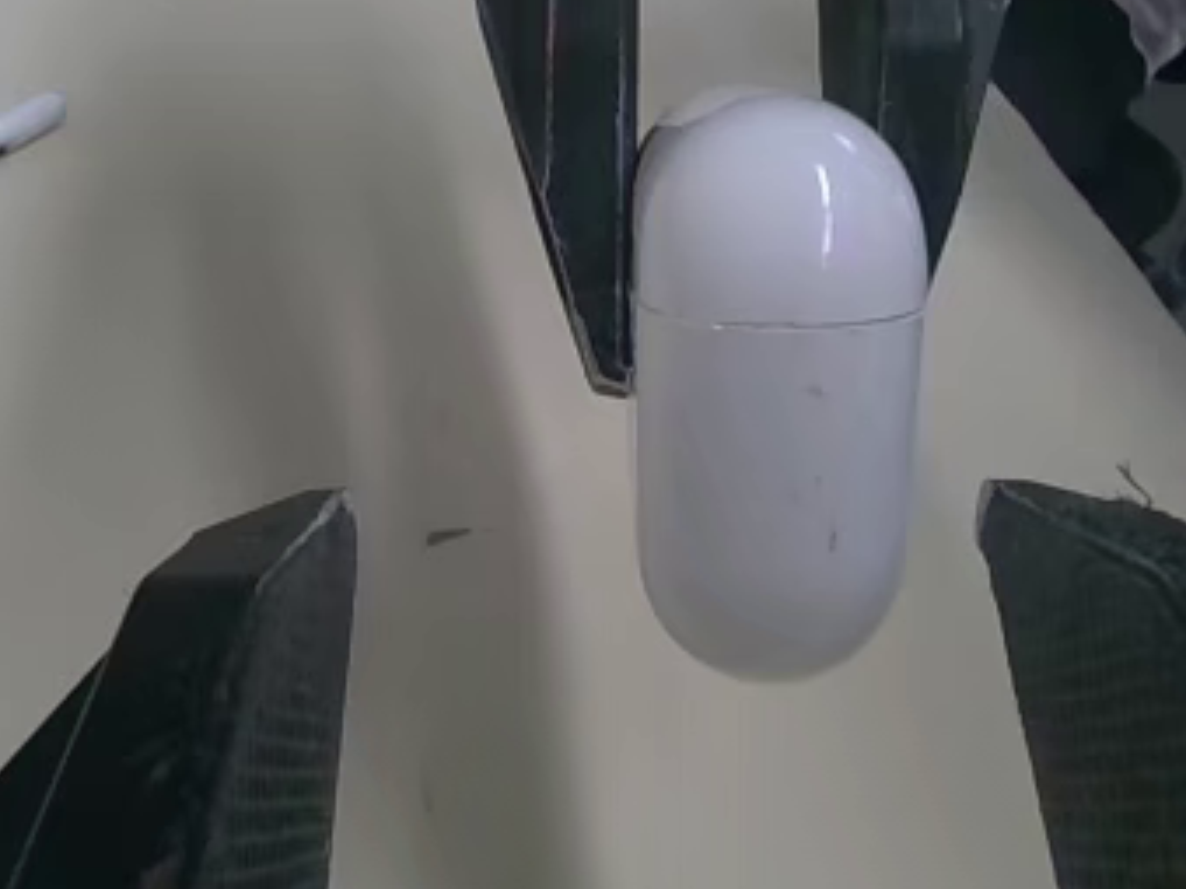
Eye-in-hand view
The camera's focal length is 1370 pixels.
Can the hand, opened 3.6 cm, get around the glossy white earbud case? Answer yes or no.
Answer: Yes.
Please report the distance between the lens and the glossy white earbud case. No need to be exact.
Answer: That's 9 cm.
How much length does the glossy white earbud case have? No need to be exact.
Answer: I'd put the glossy white earbud case at 4 cm.
